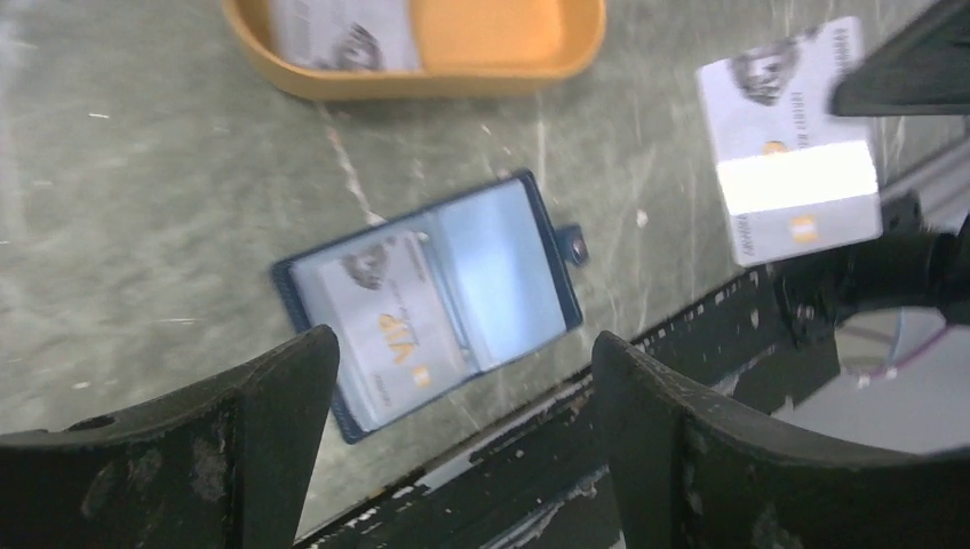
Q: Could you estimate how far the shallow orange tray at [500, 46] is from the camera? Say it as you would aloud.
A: two hundred ninety millimetres
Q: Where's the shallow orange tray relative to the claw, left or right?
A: right
